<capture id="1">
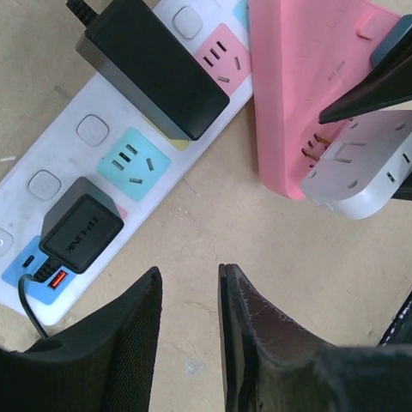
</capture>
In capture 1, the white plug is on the right.
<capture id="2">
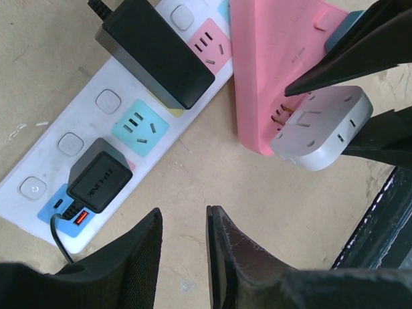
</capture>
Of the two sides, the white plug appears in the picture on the right.
